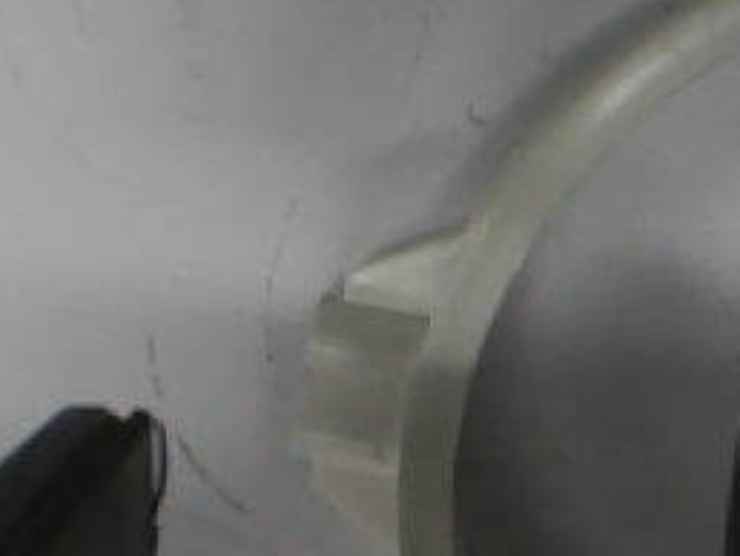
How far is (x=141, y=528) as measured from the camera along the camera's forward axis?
4.63 inches

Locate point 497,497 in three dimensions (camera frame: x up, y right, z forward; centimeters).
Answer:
(-2.6, 1.5, 16.7)

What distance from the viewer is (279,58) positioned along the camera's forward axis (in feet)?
0.524

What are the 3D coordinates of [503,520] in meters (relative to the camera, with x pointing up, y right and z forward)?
(-0.028, 0.016, 0.167)

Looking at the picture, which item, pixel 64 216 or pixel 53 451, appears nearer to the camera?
pixel 53 451

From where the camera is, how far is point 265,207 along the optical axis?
163 millimetres

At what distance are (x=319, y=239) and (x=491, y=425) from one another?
30 millimetres

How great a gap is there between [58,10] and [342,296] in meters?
0.046

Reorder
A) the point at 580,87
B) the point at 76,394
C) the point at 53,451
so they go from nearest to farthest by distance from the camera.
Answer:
the point at 53,451
the point at 580,87
the point at 76,394

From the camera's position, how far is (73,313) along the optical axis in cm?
16.6

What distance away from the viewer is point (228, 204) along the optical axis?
0.534ft

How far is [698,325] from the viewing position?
0.161 m

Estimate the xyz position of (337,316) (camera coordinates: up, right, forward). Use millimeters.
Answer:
(-4, -4, 158)

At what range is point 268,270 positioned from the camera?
164 millimetres

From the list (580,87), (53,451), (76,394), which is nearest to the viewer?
(53,451)

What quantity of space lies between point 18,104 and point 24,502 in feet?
0.240

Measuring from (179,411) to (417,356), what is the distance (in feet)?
0.105

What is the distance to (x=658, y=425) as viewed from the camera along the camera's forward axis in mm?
164

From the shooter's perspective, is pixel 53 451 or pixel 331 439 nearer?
pixel 53 451

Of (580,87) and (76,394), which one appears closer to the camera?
(580,87)

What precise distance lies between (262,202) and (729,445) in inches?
2.41

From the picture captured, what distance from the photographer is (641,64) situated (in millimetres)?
143
